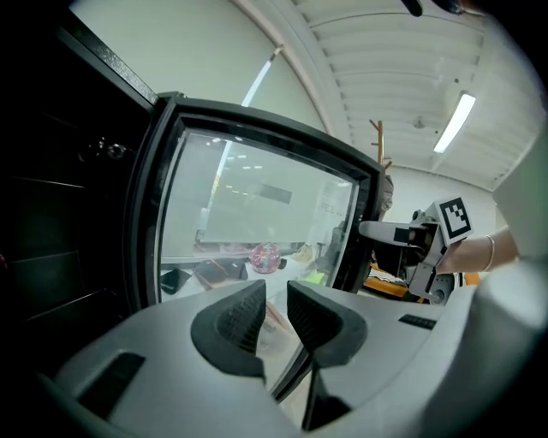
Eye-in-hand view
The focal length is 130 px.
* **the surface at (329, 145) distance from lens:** 16cm
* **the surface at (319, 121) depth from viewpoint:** 164cm
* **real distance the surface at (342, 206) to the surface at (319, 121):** 210cm
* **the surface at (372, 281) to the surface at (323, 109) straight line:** 284cm
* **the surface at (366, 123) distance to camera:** 173cm
